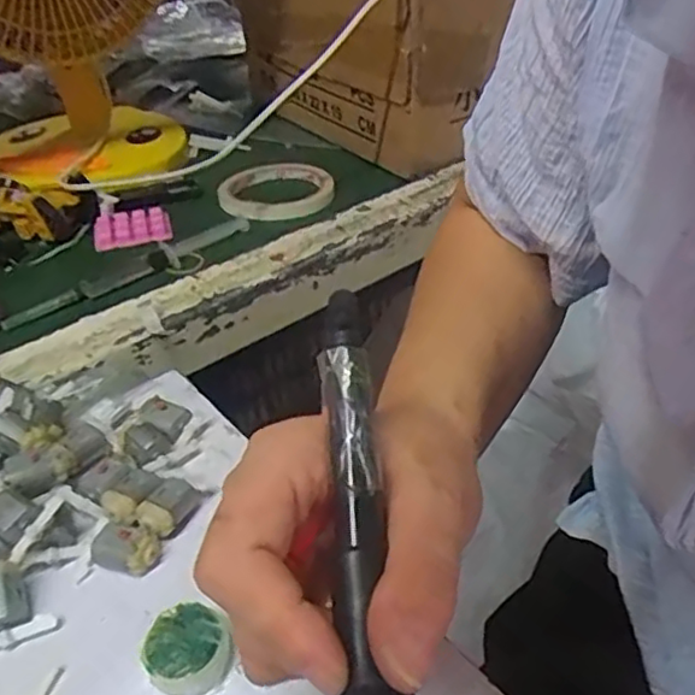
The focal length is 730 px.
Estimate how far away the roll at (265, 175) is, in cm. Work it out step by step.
Edge pixels: (217, 200), (335, 185)
Actual size ≈ 10.4 cm
Apparent size = √((335 - 217)² + (200 - 185)²) = 119 px
Depth = focal length · actual size / apparent size = 730 · 10.4 / 119 = 63.8 cm
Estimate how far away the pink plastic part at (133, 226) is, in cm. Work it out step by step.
Edge pixels: (93, 233), (171, 221)
Actual size ≈ 6.4 cm
Apparent size = √((171 - 93)² + (233 - 221)²) = 79 px
Depth = focal length · actual size / apparent size = 730 · 6.4 / 79 = 59.1 cm
